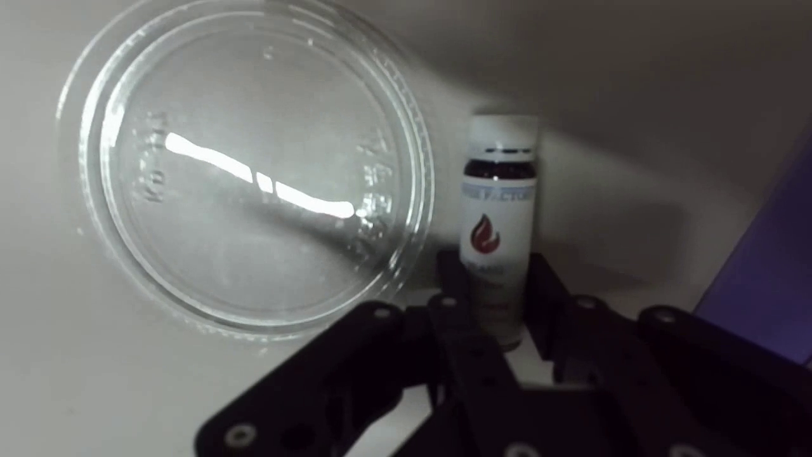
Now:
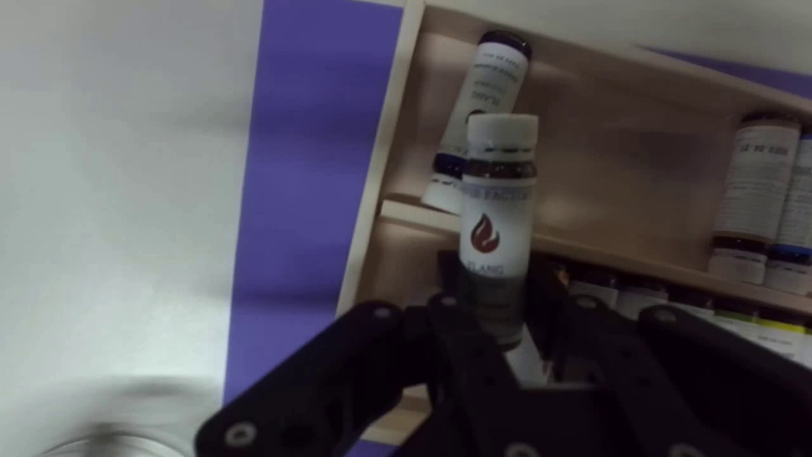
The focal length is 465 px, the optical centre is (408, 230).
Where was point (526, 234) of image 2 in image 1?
moved
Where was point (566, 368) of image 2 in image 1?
on the gripper
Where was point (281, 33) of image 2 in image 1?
out of view
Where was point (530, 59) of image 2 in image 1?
out of view
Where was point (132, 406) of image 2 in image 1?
out of view
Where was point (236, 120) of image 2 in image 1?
[726, 237]
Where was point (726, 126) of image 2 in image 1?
out of view
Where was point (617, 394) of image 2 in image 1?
on the gripper
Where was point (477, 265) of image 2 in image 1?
moved
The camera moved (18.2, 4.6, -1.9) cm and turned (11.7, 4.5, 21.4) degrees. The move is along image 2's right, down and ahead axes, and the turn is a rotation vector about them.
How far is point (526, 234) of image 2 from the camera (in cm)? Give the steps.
In image 1: it moved, so can't triangulate
Depth by eye: about 15.1 cm
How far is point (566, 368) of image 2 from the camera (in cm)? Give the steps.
In image 1: it moves with the camera, so can't triangulate
Depth by eye: about 12.7 cm
